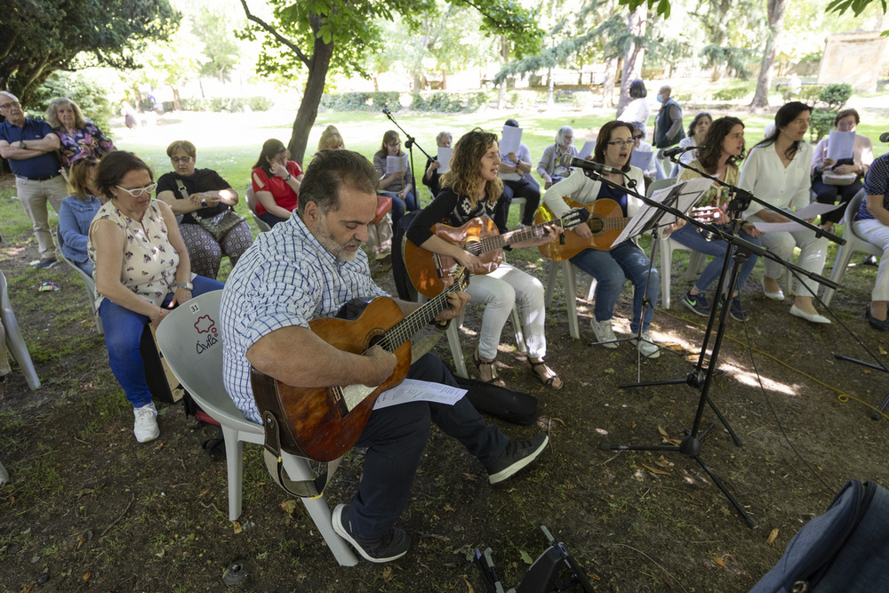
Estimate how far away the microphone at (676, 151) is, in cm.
284.8
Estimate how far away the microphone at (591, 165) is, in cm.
230.1
